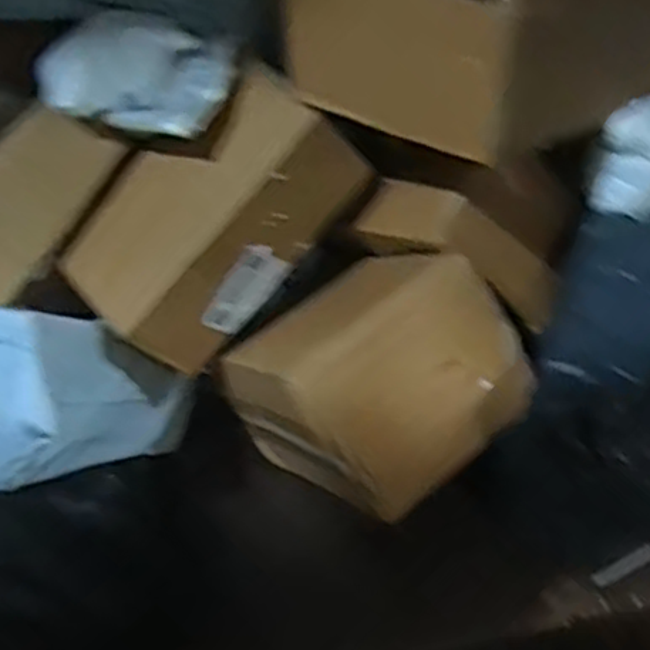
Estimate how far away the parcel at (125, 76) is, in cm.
65.0
